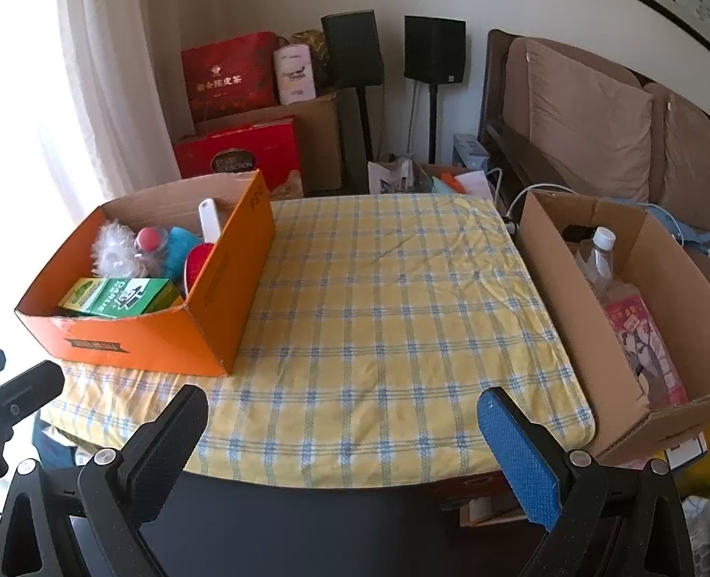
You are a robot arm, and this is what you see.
point <355, 436>/point <378, 289> closer to camera ... point <355, 436>
estimated depth of point <327, 439> (centimeters) ... 23.0
depth order point <111, 100> vs point <586, 417> - farther ... point <111, 100>
point <431, 206> z distance from camera (centimeters) ... 46.7
